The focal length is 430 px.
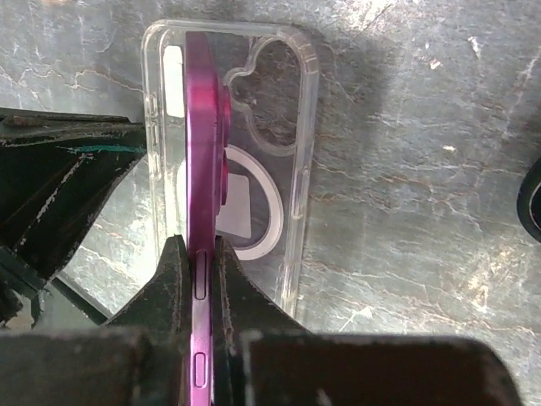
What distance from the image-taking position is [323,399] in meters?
0.032

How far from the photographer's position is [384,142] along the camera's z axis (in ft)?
0.495

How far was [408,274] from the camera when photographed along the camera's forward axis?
6.50 inches

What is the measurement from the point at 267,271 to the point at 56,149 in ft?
0.343

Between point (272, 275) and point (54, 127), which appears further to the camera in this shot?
point (272, 275)

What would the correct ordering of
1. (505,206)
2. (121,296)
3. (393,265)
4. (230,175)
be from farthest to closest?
1. (121,296)
2. (230,175)
3. (393,265)
4. (505,206)

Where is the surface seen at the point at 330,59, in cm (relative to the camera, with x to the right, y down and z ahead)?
(2.0, -4.8, 14.8)

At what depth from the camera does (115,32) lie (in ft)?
0.617

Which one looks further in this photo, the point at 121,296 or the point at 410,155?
the point at 121,296

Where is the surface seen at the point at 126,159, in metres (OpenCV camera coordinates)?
(-0.065, -0.020, 0.187)

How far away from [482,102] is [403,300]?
76 mm

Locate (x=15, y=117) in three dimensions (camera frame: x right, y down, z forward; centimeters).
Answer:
(-9.6, -3.3, 15.1)

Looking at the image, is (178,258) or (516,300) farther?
(516,300)

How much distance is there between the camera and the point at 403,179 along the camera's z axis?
6.00 inches

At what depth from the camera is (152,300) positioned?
0.089 metres

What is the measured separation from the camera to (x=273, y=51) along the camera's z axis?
15.7 centimetres

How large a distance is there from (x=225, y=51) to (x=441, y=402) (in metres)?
0.154

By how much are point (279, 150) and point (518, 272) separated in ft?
0.290

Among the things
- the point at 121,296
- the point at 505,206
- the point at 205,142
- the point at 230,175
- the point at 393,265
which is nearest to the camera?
the point at 205,142

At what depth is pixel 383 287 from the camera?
0.172 meters

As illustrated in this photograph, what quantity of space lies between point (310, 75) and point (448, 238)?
72 millimetres

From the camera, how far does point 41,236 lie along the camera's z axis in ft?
0.530

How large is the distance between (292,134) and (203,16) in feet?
0.189
